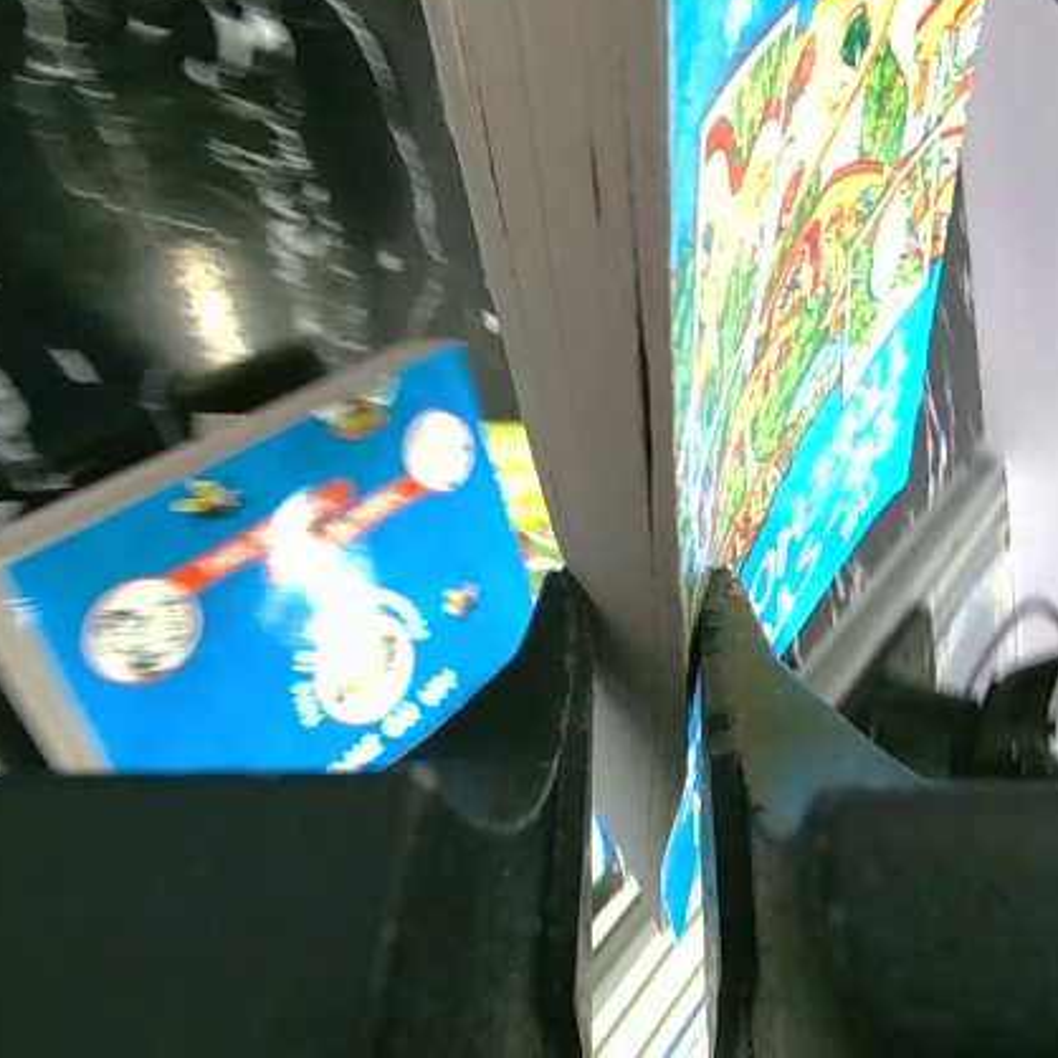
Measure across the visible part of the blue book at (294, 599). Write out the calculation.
Actual span: about 13.2 cm
Edge pixels: (26, 723), (502, 504)
Apparent span = sqrt((502 - 26)^2 + (723 - 504)^2) = 524 px
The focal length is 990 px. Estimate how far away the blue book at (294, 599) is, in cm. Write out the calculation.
Depth = focal length * actual span / apparent span = 990 * 13.2 / 524 = 24.9 cm
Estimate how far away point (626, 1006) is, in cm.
44.5
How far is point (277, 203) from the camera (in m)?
0.28
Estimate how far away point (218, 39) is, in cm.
26.5
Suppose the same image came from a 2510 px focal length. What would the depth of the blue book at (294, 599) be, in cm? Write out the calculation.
Depth = focal length * actual span / apparent span = 2510 * 13.2 / 524 = 63.2 cm
